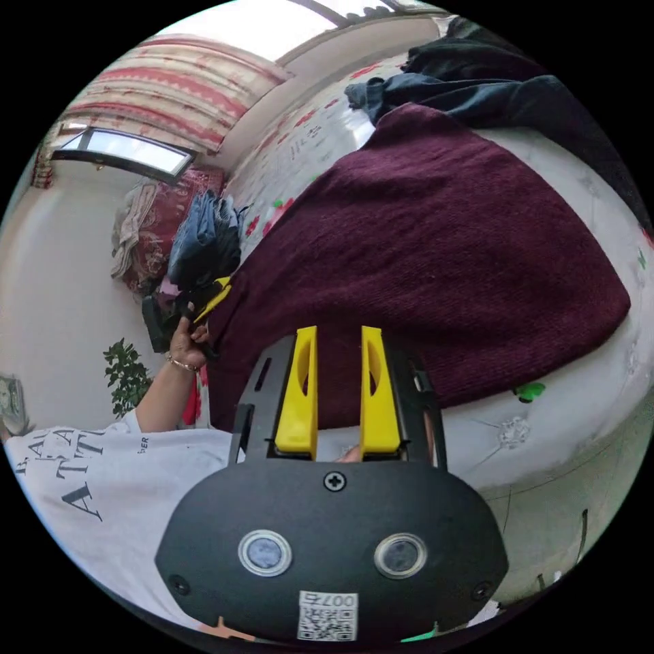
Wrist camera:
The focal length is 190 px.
1. Which of these is closer to the viewer: the spot at pixel [466, 227] or the spot at pixel [257, 430]?
[A] the spot at pixel [466, 227] [B] the spot at pixel [257, 430]
[B]
2. When you look at this picture and think about how far things are from the camera, which would you say is nearer, the spot at pixel [253, 262] or the spot at pixel [308, 421]?
[A] the spot at pixel [308, 421] [B] the spot at pixel [253, 262]
[A]
3. What's the distance to the spot at pixel [357, 274] from the camera position?
[A] 4 inches [B] 10 inches [C] 6 inches [D] 3 inches
[B]
4. Taking 70 inches as the threshold, is the spot at pixel [173, 222] beyond it from the camera?
[A] No [B] Yes
[A]
5. I want to know how far the spot at pixel [296, 181] is from the camera.
[A] 29 inches [B] 11 inches [C] 47 inches [D] 17 inches
[D]
